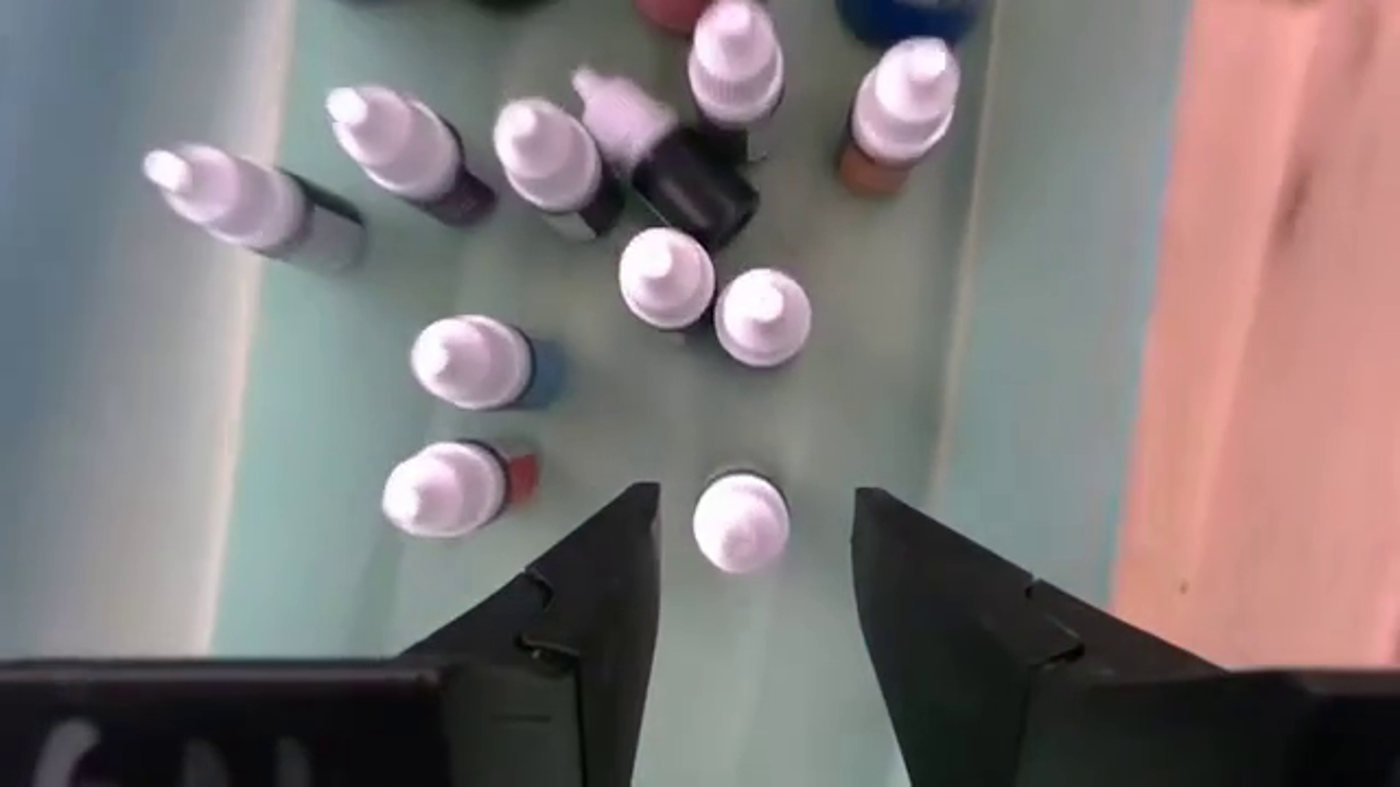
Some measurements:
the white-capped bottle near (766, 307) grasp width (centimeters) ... 1.7
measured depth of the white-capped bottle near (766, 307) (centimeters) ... 11.9
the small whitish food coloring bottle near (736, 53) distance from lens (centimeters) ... 12.3
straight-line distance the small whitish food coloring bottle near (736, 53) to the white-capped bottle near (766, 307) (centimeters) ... 4.6
